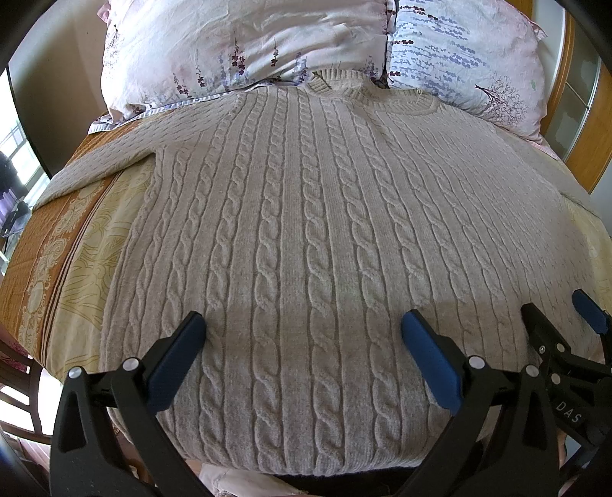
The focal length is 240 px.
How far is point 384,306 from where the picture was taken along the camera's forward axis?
0.111m

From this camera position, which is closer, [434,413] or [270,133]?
[434,413]

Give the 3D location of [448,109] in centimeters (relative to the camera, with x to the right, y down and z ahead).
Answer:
(22.7, -22.1, 26.9)

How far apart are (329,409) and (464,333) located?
0.262 feet

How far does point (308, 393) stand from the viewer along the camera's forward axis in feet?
0.292

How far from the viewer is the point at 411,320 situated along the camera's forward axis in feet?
0.317

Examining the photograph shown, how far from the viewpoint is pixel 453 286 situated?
0.114m

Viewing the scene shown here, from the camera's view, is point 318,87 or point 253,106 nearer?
point 253,106

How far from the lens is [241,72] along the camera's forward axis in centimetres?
26.8

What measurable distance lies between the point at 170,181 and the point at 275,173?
3.47 inches

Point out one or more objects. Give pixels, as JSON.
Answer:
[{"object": "beige cable-knit sweater", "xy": [306, 229]}]

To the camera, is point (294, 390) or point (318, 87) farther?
point (318, 87)

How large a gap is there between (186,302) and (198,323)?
20 mm

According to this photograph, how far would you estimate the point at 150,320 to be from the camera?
10.4 cm

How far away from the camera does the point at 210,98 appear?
0.999ft

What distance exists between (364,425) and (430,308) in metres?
0.068

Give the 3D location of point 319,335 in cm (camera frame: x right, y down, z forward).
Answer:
(0.7, 4.0, 10.4)

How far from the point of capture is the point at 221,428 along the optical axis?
78mm
